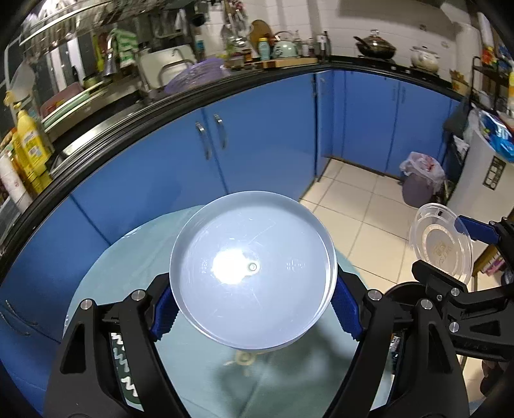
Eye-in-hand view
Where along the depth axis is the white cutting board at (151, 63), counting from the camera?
61.0 cm
